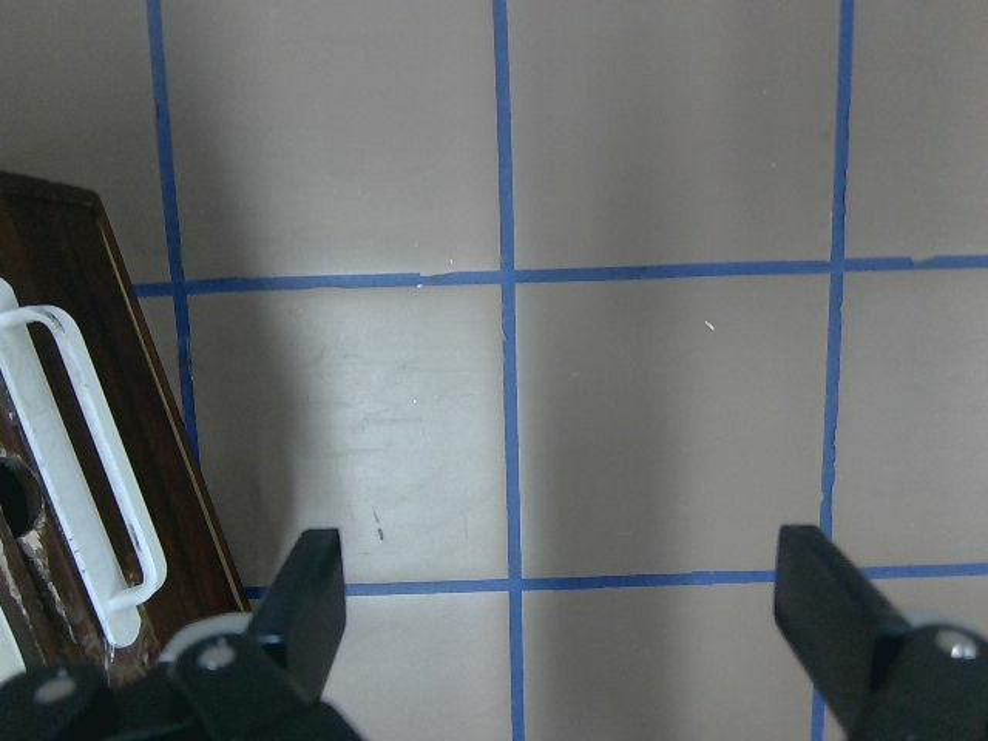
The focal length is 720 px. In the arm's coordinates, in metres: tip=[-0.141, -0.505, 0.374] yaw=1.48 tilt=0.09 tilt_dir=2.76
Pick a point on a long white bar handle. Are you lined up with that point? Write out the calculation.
Long white bar handle: at (115, 598)
Spot straight below the gripper: (521, 358)
Gap right in the image ~ -0.216 m
Gap up in the image ~ -0.105 m
Image right, in the arm's axes = (cos(yaw), sin(yaw)) = (cos(1.48), sin(1.48)) = (0.091, 0.996)
Image up, in the arm's axes = (-sin(yaw), cos(yaw)) = (-0.996, 0.091)
Move = gap right * image right + gap up * image up = -0.216 * (0.091, 0.996) + (-0.105) * (-0.996, 0.091) = (0.085, -0.225) m
Target = tip + move = (-0.141, -0.505) + (0.085, -0.225) = (-0.056, -0.730) m
Length of the move = sqrt(0.085**2 + (-0.225)**2) = 0.241 m
Lined up (within 0.02 m)? 0.241 >= 0.02, so no
